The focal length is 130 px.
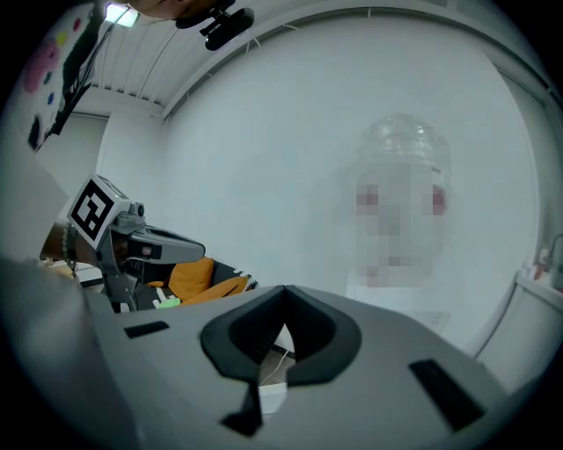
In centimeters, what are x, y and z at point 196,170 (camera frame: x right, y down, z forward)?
(-73.8, -43.9, 95.7)

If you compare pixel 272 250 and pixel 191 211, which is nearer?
pixel 272 250

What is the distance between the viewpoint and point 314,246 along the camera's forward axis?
60.4 centimetres

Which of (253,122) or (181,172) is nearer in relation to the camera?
(253,122)

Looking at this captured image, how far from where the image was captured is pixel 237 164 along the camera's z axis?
0.76 metres

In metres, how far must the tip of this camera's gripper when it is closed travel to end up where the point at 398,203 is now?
0.32

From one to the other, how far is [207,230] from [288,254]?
67.0 centimetres

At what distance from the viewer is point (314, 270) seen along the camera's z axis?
614 millimetres

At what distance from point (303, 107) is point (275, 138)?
0.22 m

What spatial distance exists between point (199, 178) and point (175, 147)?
776 mm

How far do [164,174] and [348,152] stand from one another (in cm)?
193.1

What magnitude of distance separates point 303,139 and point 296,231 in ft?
1.47

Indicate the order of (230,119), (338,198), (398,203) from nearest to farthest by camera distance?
(398,203) < (338,198) < (230,119)

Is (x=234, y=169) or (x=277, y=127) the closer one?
(x=277, y=127)

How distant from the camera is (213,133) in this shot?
2.828 feet

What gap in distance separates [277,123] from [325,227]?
600 mm

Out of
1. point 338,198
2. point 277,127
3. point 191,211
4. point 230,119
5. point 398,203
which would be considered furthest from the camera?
point 191,211

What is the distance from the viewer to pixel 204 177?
2.984 ft

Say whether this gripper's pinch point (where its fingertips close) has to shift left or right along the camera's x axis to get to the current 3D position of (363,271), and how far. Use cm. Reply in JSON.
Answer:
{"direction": "right", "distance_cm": 24.5}

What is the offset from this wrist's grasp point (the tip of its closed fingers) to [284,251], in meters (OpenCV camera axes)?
(0.009, 0.102, 0.573)

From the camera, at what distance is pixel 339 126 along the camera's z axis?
48.5cm

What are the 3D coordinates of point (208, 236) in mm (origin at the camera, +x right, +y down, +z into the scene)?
(-574, 113, 929)

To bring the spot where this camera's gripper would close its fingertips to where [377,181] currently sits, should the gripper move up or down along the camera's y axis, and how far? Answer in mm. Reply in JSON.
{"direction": "up", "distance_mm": 155}

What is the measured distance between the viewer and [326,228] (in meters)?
0.57

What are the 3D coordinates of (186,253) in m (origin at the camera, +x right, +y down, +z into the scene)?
(-0.133, 0.043, 0.153)

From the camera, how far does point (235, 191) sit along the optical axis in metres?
0.78

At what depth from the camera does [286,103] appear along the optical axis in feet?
1.92
